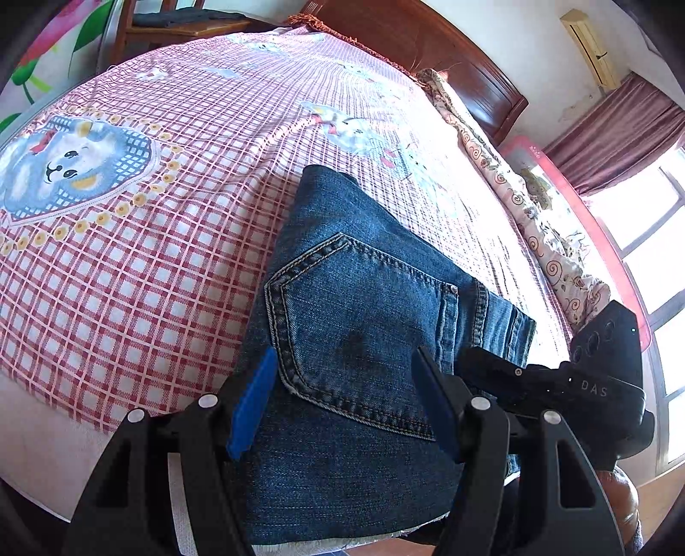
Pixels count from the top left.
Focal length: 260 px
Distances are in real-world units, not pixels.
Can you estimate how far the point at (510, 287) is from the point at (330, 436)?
41.3 cm.
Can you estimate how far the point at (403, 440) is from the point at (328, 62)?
89.0 cm.
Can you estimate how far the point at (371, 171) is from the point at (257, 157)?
14.1 cm.
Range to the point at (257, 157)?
19.2 cm.
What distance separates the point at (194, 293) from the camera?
12.0 cm.
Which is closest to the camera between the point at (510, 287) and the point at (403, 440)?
The point at (403, 440).
